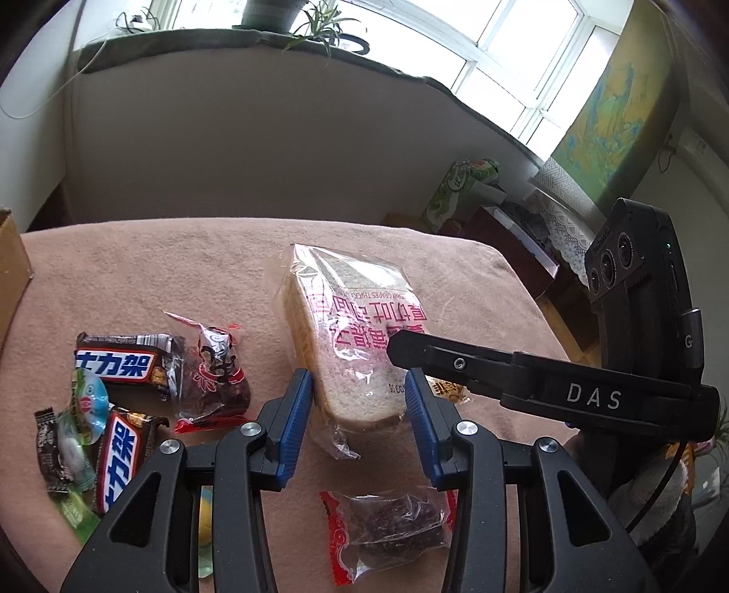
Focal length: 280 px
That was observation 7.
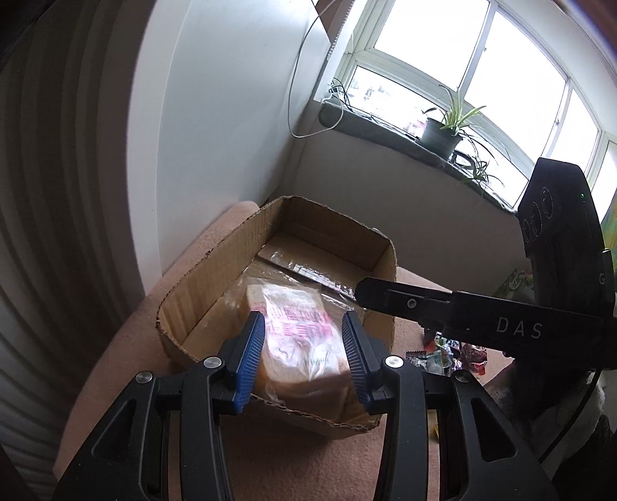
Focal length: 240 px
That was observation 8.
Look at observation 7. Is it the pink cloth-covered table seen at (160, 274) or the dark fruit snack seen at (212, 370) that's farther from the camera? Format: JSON {"value": "pink cloth-covered table"}
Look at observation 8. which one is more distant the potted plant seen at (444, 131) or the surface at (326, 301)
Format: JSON {"value": "potted plant seen at (444, 131)"}
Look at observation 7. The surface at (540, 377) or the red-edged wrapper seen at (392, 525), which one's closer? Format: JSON {"value": "surface at (540, 377)"}
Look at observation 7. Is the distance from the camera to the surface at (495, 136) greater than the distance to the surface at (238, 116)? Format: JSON {"value": true}
